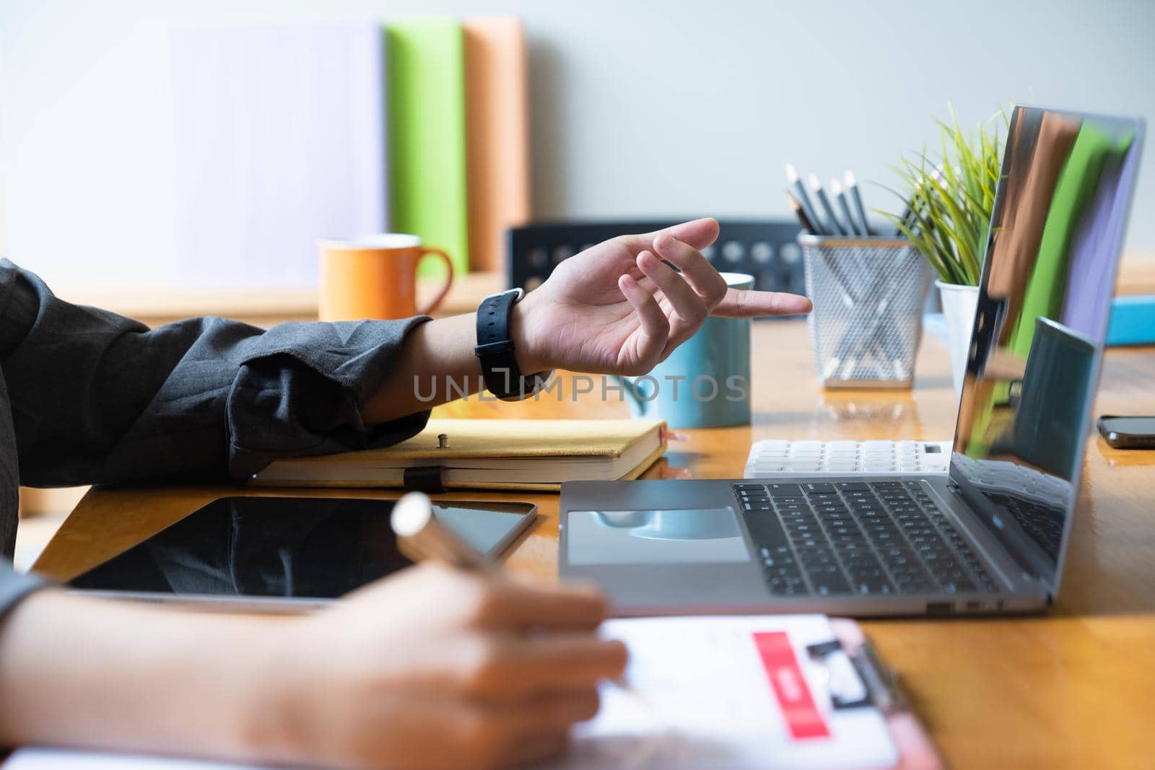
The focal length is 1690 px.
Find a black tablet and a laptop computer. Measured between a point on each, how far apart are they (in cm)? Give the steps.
Black tablet: pixel (283, 550), depth ~ 74.2 cm
Laptop computer: pixel (989, 454), depth ~ 76.3 cm
Gap in the image plane ~ 31.8 cm
Depth gap = 76.3 - 74.2 = 2.1 cm
Straight-line distance = sqrt(gap in the image plane**2 + depth gap**2) = sqrt(31.8**2 + 2.1**2) = 31.9 cm
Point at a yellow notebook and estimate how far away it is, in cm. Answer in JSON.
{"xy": [488, 457], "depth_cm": 85.3}
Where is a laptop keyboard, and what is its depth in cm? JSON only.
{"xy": [856, 539], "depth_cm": 72.2}
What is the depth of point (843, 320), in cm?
108.2
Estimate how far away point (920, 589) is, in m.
0.675
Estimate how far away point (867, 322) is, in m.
1.078
